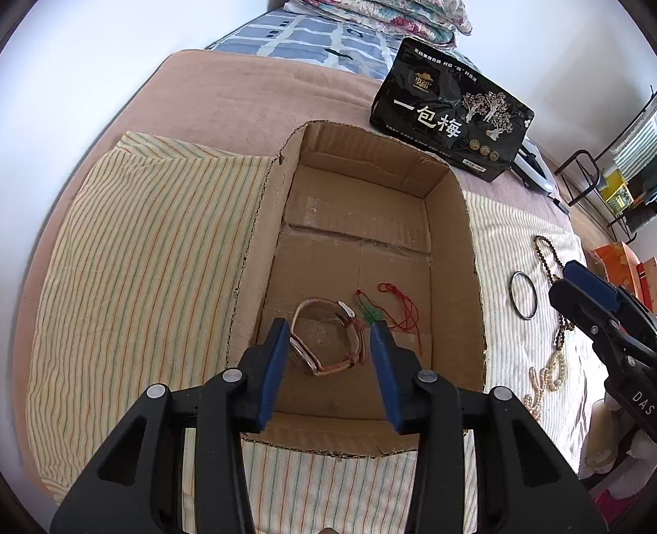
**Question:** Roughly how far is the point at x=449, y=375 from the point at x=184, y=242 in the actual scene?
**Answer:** Roughly 254 millimetres.

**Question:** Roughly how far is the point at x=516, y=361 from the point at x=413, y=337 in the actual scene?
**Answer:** Roughly 165 millimetres.

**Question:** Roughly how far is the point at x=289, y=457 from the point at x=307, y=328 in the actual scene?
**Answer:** Roughly 110 millimetres.

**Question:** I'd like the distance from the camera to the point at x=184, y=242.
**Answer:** Roughly 203 millimetres.

